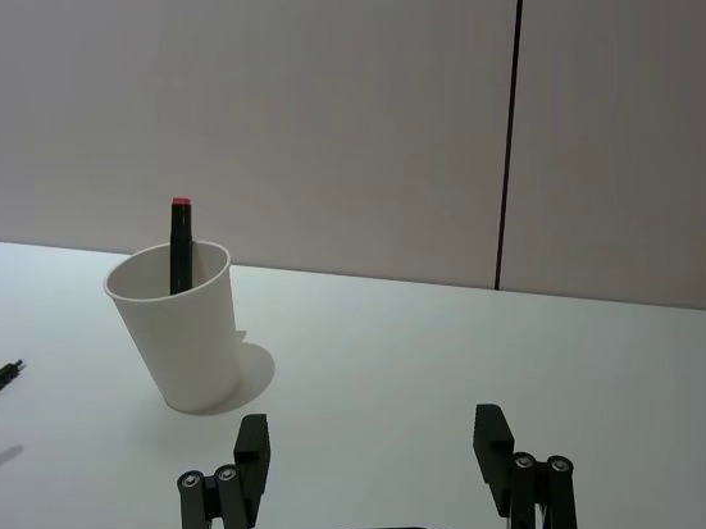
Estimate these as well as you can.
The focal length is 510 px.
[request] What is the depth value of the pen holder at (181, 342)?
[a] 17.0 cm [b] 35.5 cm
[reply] b
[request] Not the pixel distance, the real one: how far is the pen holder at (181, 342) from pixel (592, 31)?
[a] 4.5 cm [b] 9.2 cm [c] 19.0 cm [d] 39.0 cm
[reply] d
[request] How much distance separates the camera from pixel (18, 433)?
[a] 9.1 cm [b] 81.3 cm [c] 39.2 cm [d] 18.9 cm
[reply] c
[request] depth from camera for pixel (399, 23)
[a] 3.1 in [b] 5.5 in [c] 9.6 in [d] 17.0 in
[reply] d
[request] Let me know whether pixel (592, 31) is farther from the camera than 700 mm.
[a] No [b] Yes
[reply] a
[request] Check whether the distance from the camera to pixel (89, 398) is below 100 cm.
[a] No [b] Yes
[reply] b
